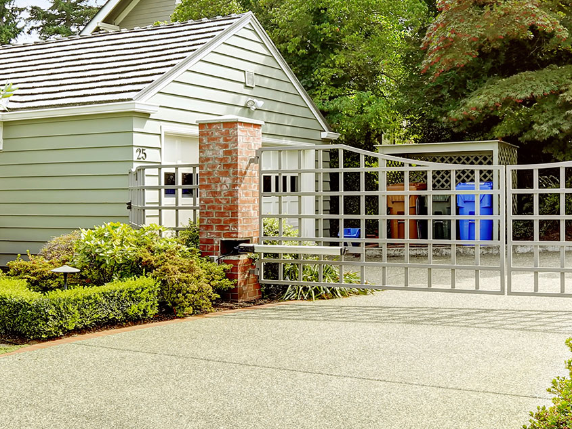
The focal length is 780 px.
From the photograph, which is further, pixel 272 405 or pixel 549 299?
pixel 549 299

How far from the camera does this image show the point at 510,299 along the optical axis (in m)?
8.92

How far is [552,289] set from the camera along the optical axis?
9649 mm

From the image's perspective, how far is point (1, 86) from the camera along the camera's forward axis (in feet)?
41.5

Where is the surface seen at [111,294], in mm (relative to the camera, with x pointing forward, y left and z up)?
(7633, 1624, -752)

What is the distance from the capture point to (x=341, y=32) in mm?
17123

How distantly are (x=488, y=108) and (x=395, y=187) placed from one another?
8.17 ft

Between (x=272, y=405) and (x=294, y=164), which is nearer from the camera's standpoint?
(x=272, y=405)

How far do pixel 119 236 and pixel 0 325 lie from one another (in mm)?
1756

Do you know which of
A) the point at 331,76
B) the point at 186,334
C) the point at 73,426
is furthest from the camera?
the point at 331,76

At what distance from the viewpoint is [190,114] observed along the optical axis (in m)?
11.9

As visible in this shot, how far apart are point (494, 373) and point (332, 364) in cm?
119

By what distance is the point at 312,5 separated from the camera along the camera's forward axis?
16.9m

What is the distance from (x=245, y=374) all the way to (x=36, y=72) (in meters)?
9.06

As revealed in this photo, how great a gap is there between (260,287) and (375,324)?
2263 millimetres

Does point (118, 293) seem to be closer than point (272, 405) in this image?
No

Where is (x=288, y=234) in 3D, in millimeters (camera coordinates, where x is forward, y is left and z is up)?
(10744, -46, -276)

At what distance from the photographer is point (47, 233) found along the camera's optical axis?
11.9 metres

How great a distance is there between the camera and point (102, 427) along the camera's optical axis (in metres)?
4.43

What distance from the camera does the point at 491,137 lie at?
16259 millimetres

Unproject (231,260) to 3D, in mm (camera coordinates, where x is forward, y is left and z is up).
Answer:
(9243, 618, -534)

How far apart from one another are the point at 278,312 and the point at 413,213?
7.94 meters

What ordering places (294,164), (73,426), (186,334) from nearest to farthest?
1. (73,426)
2. (186,334)
3. (294,164)
